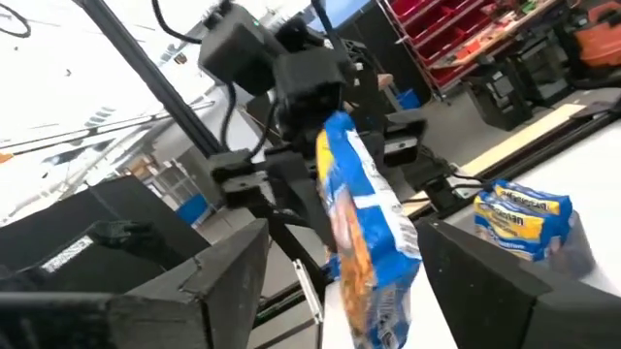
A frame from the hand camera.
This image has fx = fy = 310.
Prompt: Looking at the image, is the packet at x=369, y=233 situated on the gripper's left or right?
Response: right

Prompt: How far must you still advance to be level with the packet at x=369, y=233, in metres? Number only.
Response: 0.009

